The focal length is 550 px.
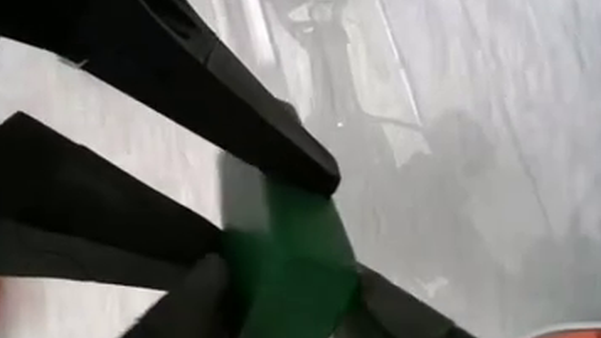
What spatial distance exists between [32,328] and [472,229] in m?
0.269

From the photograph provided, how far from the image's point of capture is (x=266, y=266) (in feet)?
0.290

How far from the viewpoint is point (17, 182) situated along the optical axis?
10.4 cm

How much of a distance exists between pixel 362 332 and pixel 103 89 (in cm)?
29.8

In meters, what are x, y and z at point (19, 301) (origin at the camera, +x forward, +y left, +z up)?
(0.335, 0.186, -0.089)

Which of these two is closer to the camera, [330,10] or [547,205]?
[547,205]

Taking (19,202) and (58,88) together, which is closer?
(19,202)

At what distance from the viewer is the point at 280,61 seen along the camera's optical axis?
0.291 metres

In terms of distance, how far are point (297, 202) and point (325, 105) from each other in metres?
0.182

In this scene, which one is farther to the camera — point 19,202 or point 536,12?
point 536,12

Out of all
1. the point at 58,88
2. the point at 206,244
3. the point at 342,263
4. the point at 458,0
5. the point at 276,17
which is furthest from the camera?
the point at 58,88

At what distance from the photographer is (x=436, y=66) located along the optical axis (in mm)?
260

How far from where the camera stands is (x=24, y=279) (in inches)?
13.27

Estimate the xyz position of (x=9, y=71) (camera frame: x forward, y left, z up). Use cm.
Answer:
(37.5, 21.4, 7.3)

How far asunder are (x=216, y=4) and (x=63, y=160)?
0.707 ft

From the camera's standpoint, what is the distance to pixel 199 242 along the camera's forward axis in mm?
114

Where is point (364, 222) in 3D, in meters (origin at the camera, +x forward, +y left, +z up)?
(0.260, -0.029, -0.025)

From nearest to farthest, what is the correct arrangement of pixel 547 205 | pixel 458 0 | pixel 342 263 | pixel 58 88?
pixel 342 263 → pixel 547 205 → pixel 458 0 → pixel 58 88

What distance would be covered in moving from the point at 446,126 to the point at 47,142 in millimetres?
180

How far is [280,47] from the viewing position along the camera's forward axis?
293 millimetres

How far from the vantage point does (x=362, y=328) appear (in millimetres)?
81

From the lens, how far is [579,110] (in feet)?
0.776

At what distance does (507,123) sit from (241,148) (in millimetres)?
175
